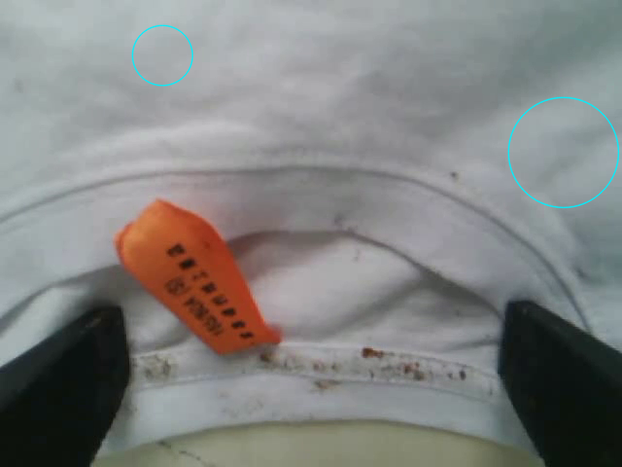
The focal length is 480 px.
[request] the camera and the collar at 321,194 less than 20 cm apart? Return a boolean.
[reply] True
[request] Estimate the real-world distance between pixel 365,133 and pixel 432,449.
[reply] I get 9 cm.
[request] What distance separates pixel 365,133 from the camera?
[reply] Its depth is about 10 cm.
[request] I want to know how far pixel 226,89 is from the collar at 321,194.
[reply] 3 cm
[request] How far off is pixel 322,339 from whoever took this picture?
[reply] It's roughly 12 cm from the lens.
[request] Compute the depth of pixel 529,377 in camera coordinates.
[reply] About 11 cm.
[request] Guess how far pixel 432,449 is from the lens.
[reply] It's roughly 13 cm from the lens.
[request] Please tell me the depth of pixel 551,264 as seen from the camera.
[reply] 11 cm or so.
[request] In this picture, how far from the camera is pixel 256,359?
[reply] It's about 12 cm away.
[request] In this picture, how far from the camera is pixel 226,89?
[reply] Pixel 226,89 sits about 9 cm away.
